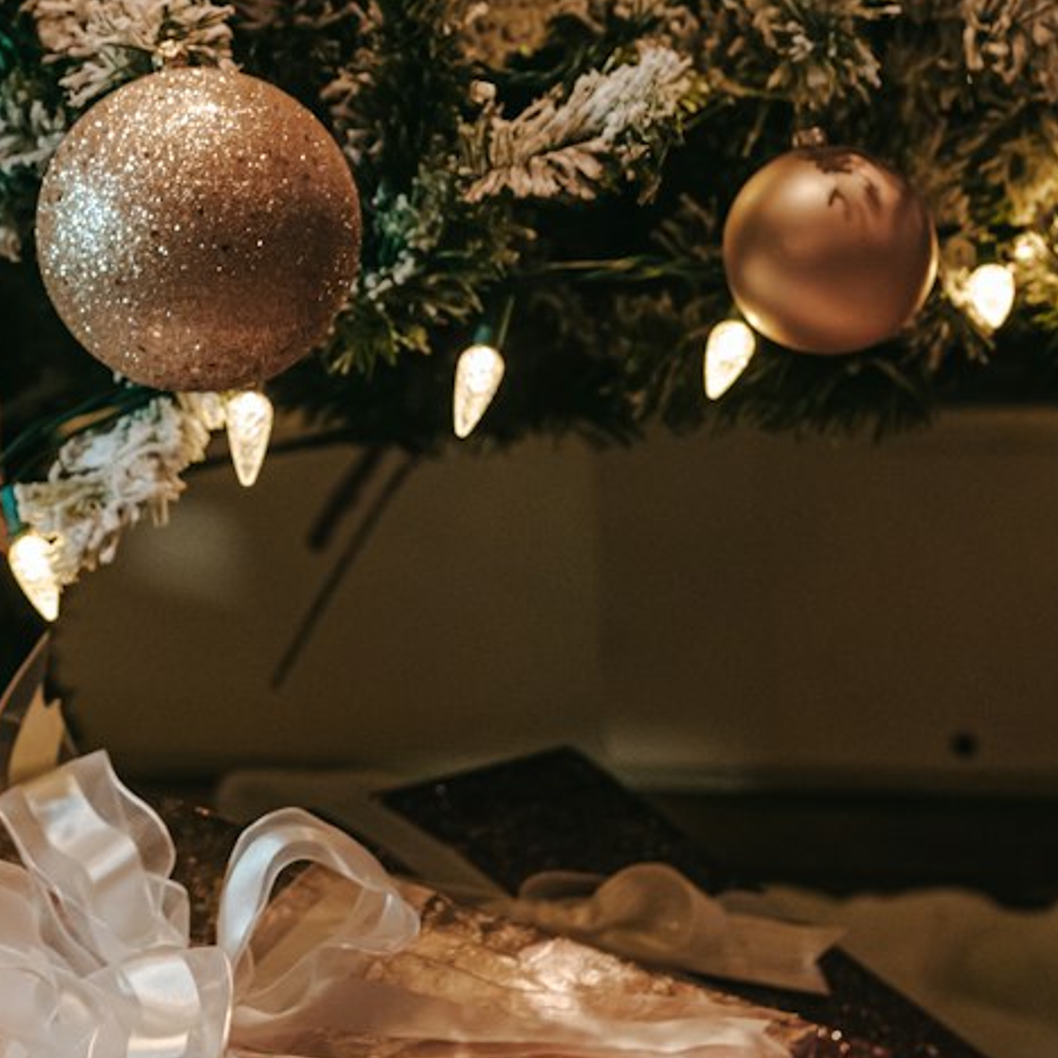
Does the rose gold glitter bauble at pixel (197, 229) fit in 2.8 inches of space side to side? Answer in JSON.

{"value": false}

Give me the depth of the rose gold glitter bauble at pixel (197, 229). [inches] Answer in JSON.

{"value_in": 41.7}

